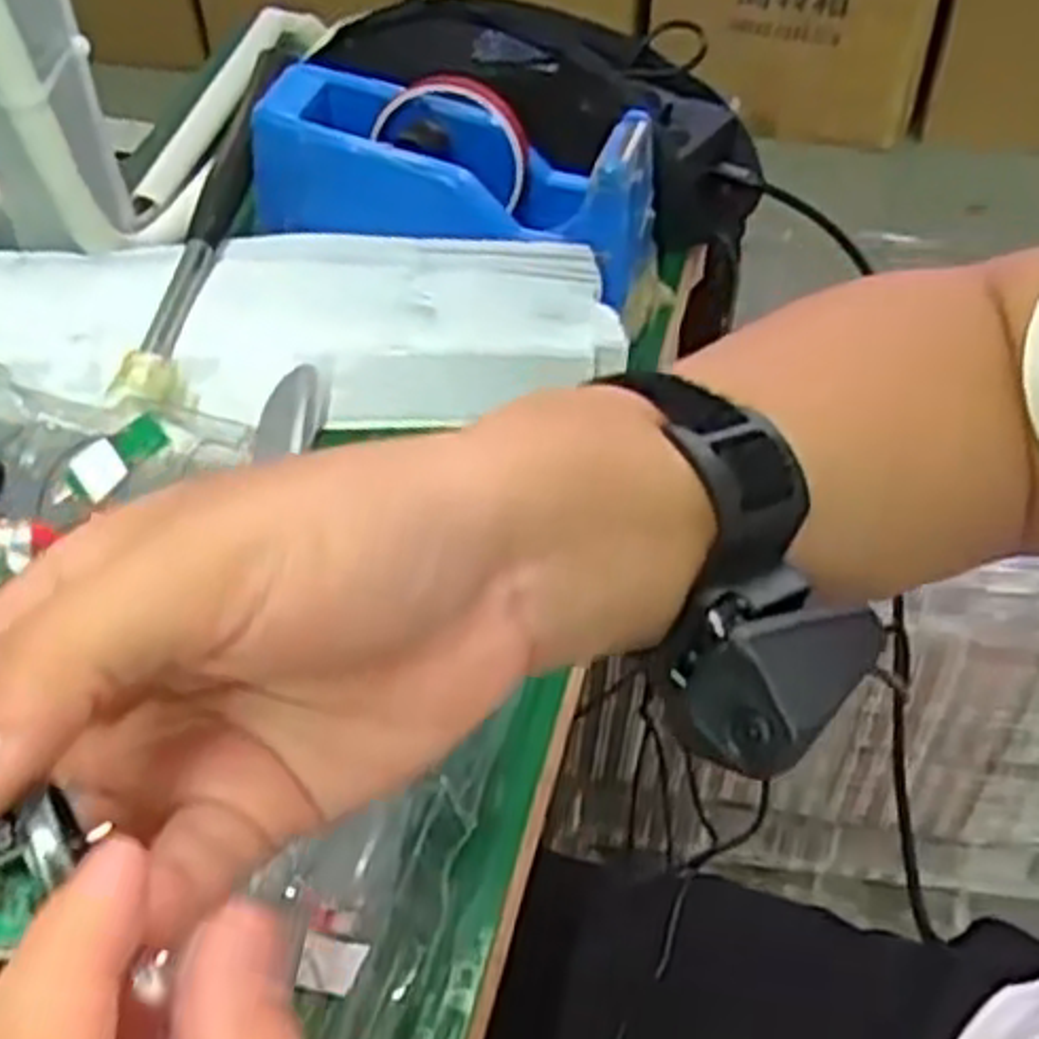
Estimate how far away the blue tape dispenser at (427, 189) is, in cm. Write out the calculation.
Edge pixels: (253, 143), (653, 216)
Actual size ≈ 20.4 cm
Size in pixels = √((653 − 253)² + (216 − 143)²) = 407 px
Focal length ≈ 1250 px
Distance from the camera = focal length × actual size ÷ size in pixels = 1250 × 20.4 ÷ 407 = 62.7 cm
